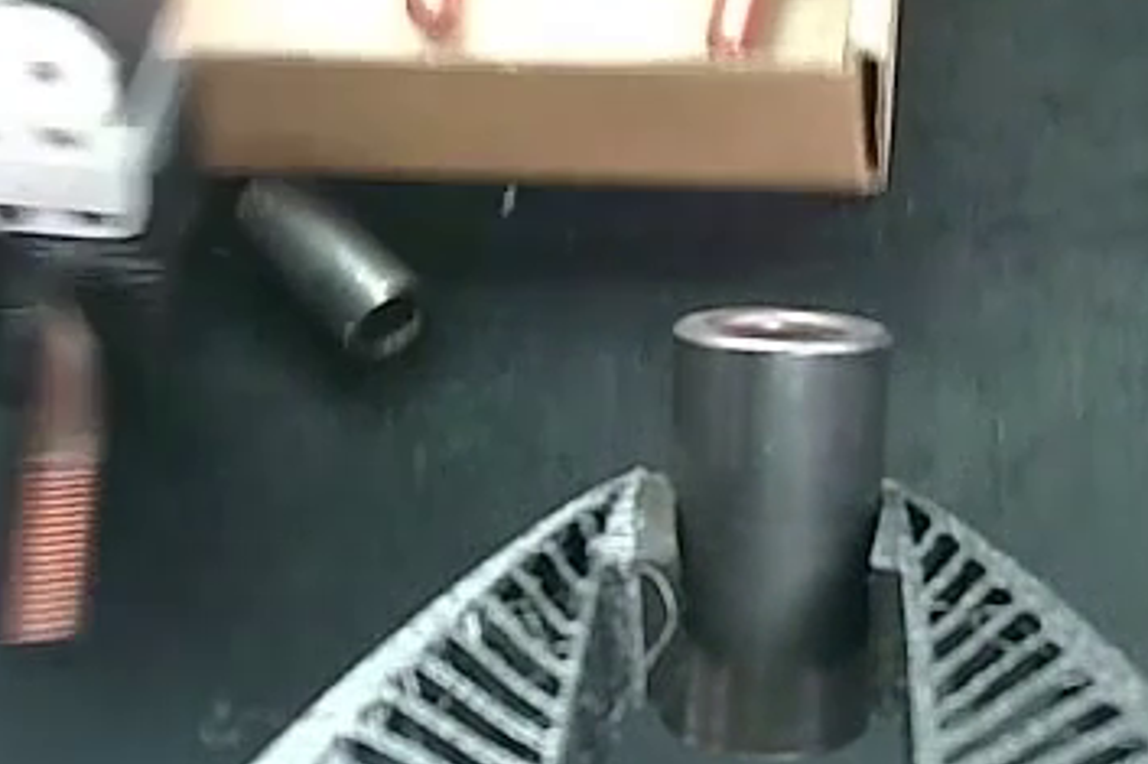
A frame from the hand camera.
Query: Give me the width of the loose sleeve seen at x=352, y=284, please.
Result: 0.7 inches
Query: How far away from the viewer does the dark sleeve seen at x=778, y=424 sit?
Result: 4.7 inches
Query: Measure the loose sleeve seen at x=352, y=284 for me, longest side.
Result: 1.6 inches
